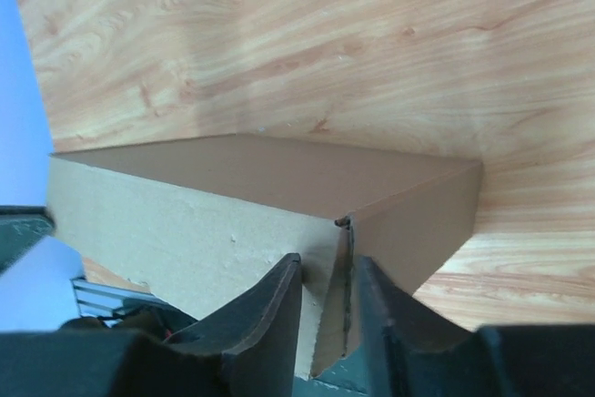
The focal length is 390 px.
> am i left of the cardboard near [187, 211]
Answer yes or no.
No
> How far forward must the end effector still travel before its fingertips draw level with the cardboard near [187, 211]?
Around 0.036 m
